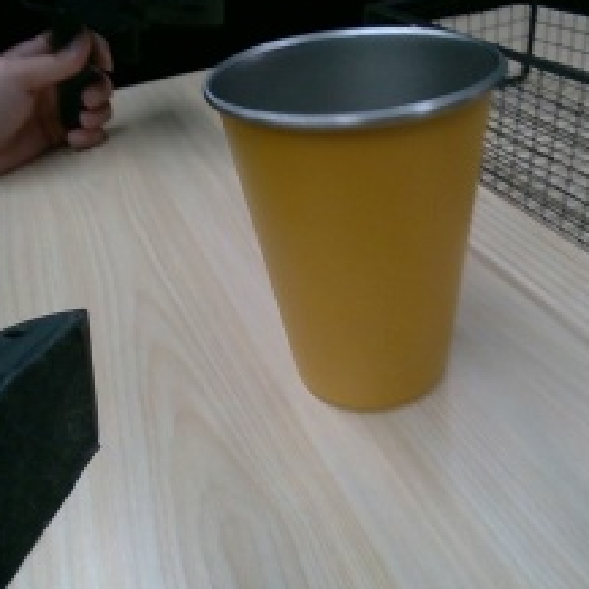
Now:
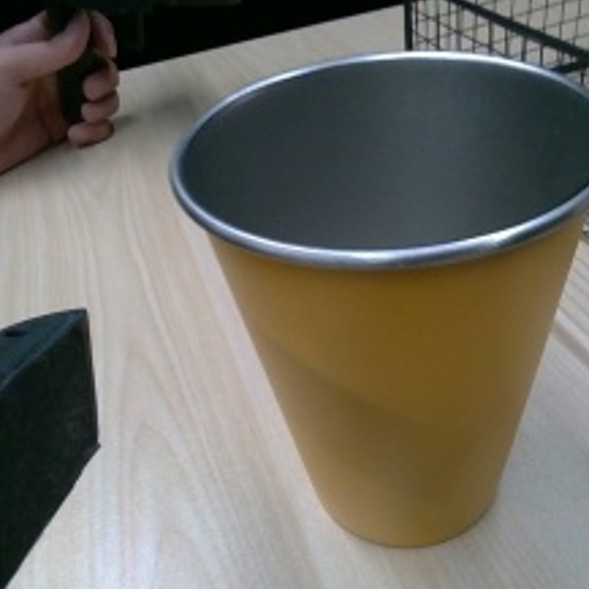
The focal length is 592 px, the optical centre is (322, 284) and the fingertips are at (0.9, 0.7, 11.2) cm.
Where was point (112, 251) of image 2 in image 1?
[117, 228]
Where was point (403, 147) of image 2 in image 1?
[364, 102]
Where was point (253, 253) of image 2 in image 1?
[262, 126]
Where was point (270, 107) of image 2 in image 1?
[267, 66]
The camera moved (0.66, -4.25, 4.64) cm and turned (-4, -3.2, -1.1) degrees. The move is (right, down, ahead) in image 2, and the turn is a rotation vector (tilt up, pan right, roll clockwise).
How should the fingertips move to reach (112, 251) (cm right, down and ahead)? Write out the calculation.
In image 1: (117, 228)
Lens distortion: small
Corrected for the turn = (117, 228) rotated by (4, 3.2, 1.1) degrees = (153, 184)
Shift in y = 184 - 251 = -67 px
Pixels from centre = 184 - 284 = -100 px
Depth = (focal length · move down - pixels from centre · move ahead) / shift = (592 · (-4.25) - (-100) · 4.64) / (-67) = (-2516 - (-464)) / (-67) = -2052 / (-67) = 30.6 cm
Right of the camera = (x - centre x) · depth / focal length = (112 - 322) · 30.6 / 592 = -10.9 cm
Down from the camera = (y - centre y) · depth / focal length = (251 - 284) · 30.6 / 592 = -1.7 cm
Offset = (right, down, depth) - fingertips = (-10.9, -1.7, 30.6) - (0.9, 0.7, 11.2) = (-11.8, -2.4, 19.4) cm
Is that point where the fingertips would close? no
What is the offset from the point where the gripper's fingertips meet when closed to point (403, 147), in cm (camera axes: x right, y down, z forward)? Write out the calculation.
In image 1: (364, 102)
Lens distortion: small
Corrected for the turn = (364, 102) rotated by (4, 3.2, 1.1) degrees = (403, 56)
Shift in y = 56 - 147 = -91 px
Pixels from centre = 56 - 284 = -228 px
Depth = (focal length · move down - pixels from centre · move ahead) / shift = (592 · (-4.25) - (-228) · 4.64) / (-91) = (-2516 - (-1057.92)) / (-91) = -1458.08 / (-91) = 16.0 cm
Right of the camera = (x - centre x) · depth / focal length = (403 - 322) · 16.0 / 592 = 2.2 cm
Down from the camera = (y - centre y) · depth / focal length = (147 - 284) · 16.0 / 592 = -3.7 cm
Offset = (right, down, depth) - fingertips = (2.2, -3.7, 16.0) - (0.9, 0.7, 11.2) = (1.3, -4.4, 4.8) cm
Is that point where the fingertips would close? no
